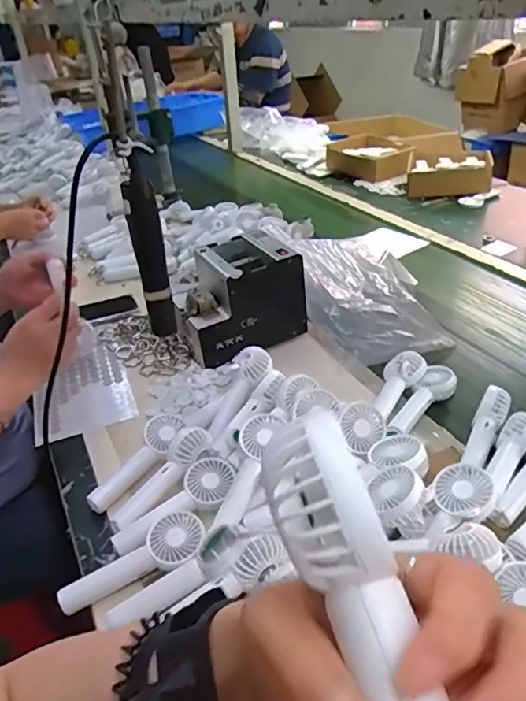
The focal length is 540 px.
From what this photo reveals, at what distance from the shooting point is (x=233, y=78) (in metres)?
1.857

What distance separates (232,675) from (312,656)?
96mm

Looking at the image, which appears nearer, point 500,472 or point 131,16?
point 500,472

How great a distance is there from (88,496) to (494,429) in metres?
0.473

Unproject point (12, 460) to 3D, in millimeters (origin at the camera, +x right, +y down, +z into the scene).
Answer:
(-363, 159, 778)

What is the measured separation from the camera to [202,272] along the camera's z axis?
2.776 ft

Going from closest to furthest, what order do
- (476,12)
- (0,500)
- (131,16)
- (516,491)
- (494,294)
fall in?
(476,12) → (516,491) → (0,500) → (494,294) → (131,16)

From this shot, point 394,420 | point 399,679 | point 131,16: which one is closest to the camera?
point 399,679

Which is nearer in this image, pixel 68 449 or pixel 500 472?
pixel 500 472

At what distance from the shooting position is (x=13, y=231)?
1227 millimetres

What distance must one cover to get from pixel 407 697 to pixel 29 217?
1273 millimetres

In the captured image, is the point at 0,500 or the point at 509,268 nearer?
the point at 0,500

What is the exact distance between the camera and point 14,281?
81.6 cm

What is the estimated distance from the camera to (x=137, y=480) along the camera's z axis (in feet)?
2.015

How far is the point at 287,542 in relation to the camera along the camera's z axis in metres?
0.179

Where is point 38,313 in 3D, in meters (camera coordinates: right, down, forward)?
(-0.291, -0.047, 0.694)

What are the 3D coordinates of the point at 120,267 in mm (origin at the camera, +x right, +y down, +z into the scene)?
(-297, -173, 1119)

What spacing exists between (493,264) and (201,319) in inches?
24.31

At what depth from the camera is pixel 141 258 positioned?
0.653m

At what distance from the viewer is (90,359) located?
0.860 m

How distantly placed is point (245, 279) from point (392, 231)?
616mm

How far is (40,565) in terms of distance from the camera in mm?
761

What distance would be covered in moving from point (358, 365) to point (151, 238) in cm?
33.8
